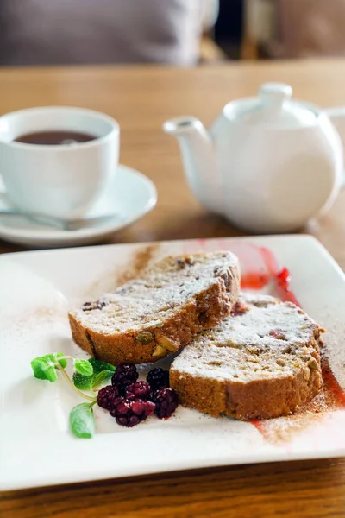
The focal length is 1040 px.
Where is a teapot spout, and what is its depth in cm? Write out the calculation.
Location: (197, 158)
Endpoints: (182, 116), (216, 211)
Apparent size = √((216 − 182)² + (211 − 116)²) = 101 px
Real size ≈ 7.5 cm
Distance from the camera = focal length × real size ÷ apparent size = 1040 × 7.5 ÷ 101 = 77.2 cm
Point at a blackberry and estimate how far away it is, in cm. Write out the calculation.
Location: (132, 412)
Endpoints: (113, 416), (154, 406)
Apparent size = √((154 − 113)² + (416 − 406)²) = 42 px
Real size ≈ 2.3 cm
Distance from the camera = focal length × real size ÷ apparent size = 1040 × 2.3 ÷ 42 = 57.0 cm
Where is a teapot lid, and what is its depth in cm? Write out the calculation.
Location: (272, 109)
Endpoints: (228, 105), (316, 113)
Apparent size = √((316 − 228)² + (113 − 105)²) = 88 px
Real size ≈ 6.4 cm
Distance from the camera = focal length × real size ÷ apparent size = 1040 × 6.4 ÷ 88 = 75.6 cm
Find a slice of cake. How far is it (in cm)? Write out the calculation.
Location: (159, 309)
Endpoints: (79, 345), (238, 271)
Apparent size = √((238 − 79)² + (345 − 271)²) = 175 px
Real size ≈ 10.7 cm
Distance from the camera = focal length × real size ÷ apparent size = 1040 × 10.7 ÷ 175 = 63.6 cm
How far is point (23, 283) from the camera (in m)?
0.68
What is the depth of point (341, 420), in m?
0.55
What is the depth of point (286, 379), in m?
0.57
